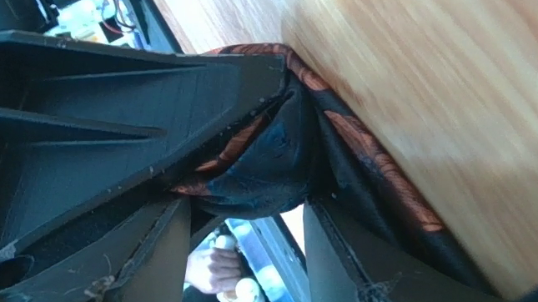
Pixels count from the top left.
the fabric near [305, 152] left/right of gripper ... right
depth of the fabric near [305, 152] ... 5 inches
